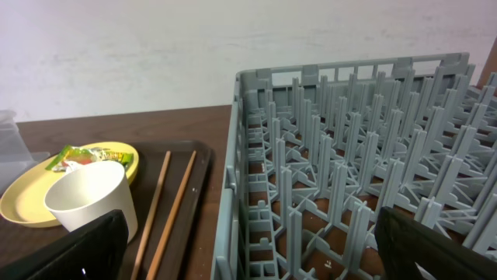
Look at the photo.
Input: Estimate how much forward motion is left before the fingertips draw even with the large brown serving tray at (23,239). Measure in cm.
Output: 15.6 cm
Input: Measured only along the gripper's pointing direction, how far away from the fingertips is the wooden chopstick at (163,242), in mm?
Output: 136 mm
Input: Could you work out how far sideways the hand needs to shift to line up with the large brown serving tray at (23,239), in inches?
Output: 10.9 in left
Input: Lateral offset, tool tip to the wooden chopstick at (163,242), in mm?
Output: 94 mm left
